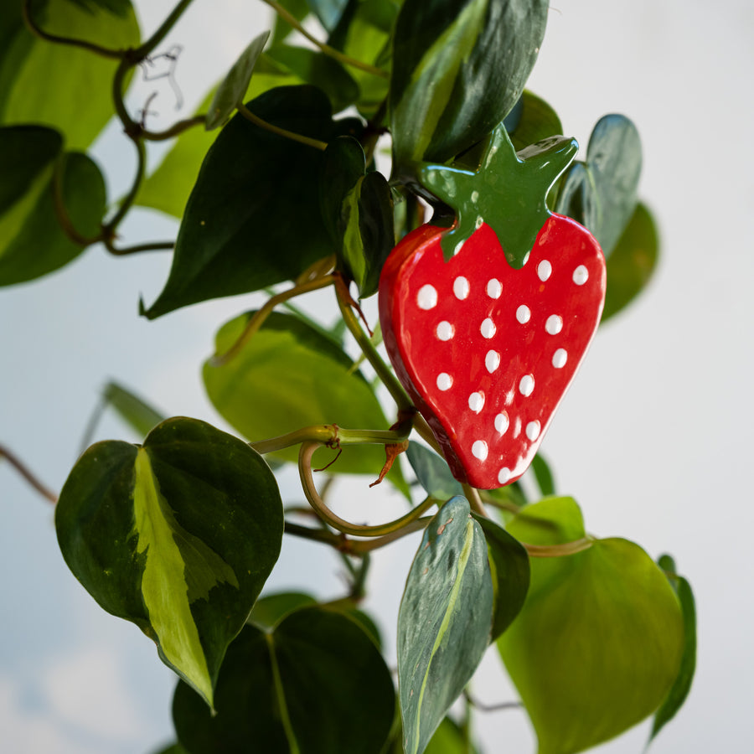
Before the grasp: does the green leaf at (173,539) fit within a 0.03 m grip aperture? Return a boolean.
false
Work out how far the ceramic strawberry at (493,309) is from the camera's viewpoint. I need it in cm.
about 30.8 cm
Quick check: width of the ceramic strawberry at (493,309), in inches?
about 2.2 in
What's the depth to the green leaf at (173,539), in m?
about 0.308 m
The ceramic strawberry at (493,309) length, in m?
about 0.093 m
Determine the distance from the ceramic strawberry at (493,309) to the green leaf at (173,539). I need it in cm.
about 10.2 cm
